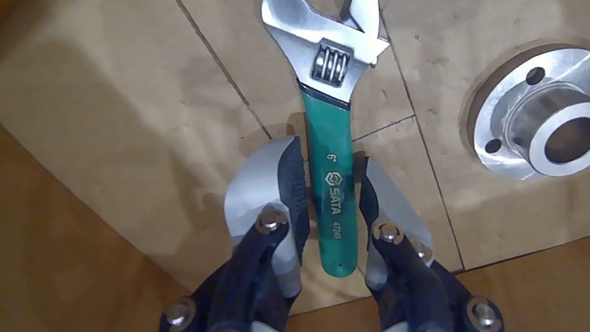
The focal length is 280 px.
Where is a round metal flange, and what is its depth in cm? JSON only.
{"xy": [544, 112], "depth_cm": 9.4}
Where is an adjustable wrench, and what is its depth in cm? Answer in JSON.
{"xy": [326, 87], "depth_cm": 10.8}
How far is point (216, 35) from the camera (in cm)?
10.4
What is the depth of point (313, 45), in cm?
10.1
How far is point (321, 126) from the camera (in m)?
0.12
